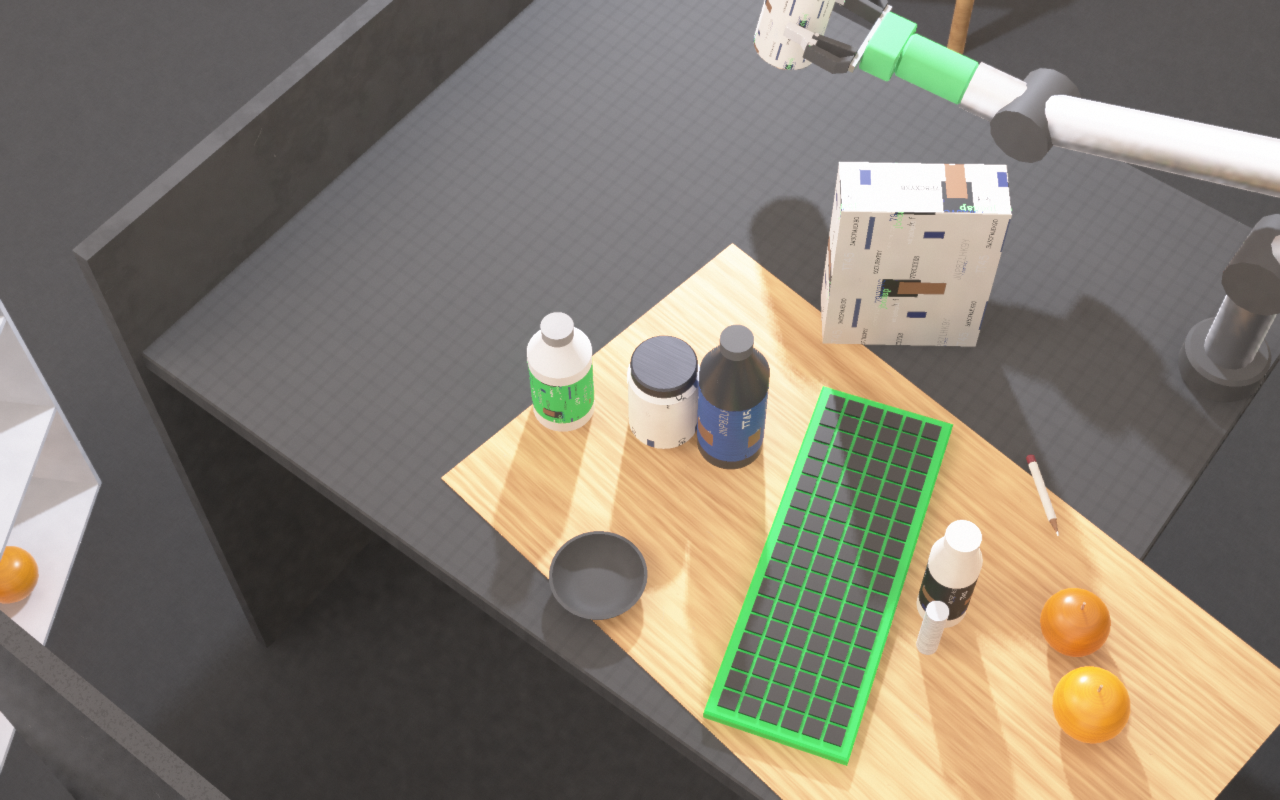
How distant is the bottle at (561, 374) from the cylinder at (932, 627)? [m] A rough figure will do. 0.4 metres
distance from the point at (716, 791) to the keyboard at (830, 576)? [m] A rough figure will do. 0.7 metres
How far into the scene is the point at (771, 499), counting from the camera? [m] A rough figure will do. 1.6 metres
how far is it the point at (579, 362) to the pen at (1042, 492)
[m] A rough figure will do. 0.4 metres
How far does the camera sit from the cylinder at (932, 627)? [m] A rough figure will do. 1.5 metres
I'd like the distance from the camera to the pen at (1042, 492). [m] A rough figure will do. 1.6 metres
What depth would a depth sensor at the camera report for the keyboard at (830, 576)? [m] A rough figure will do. 1.5 metres
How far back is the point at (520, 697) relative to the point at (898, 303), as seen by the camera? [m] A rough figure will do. 0.6 metres
